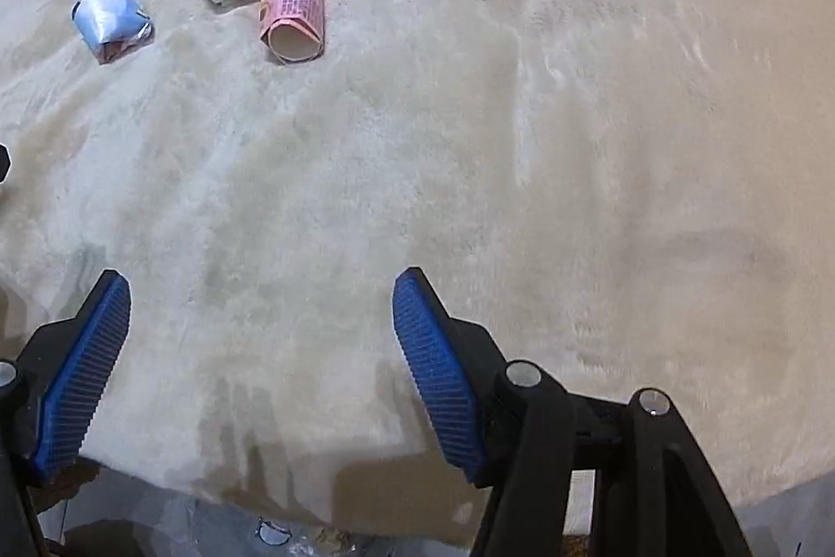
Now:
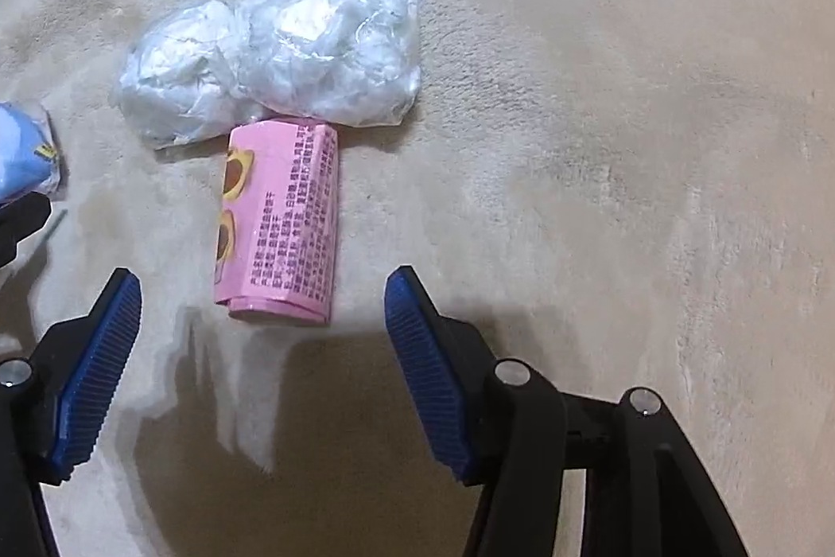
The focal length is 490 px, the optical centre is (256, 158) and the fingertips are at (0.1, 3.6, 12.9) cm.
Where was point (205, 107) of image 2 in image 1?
out of view
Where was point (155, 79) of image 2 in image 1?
out of view
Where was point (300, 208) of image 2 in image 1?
out of view
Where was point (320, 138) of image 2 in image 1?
out of view
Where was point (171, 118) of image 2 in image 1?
out of view
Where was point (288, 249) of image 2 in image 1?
[298, 4]
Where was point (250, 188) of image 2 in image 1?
out of view
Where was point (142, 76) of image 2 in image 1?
out of view
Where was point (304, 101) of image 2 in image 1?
out of view
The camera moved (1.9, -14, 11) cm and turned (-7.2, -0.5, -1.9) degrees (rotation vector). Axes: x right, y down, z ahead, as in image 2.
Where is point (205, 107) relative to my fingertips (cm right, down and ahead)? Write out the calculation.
In image 1: out of view, so can't triangulate
Estimated depth ≈ 16.3 cm
Right of the camera = (x − centre x) × depth / focal length = (205 − 256) × 16.3 / 490 = -1.7 cm
Down from the camera = (y − centre y) × depth / focal length = (107 − 158) × 16.3 / 490 = -1.7 cm
Offset = (right, down, depth) − fingertips = (-1.7, -1.7, 16.3) − (0.1, 3.6, 12.9) = (-1.8, -5.3, 3.4) cm
Between the fingers? no
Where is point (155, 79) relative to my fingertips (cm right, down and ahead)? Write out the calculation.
In image 1: out of view, so can't triangulate
Estimated depth ≈ 16.0 cm
Right of the camera = (x − centre x) × depth / focal length = (155 − 256) × 16.0 / 490 = -3.3 cm
Down from the camera = (y − centre y) × depth / focal length = (79 − 158) × 16.0 / 490 = -2.6 cm
Offset = (right, down, depth) − fingertips = (-3.3, -2.6, 16.0) − (0.1, 3.6, 12.9) = (-3.4, -6.2, 3.1) cm
Between the fingers? no
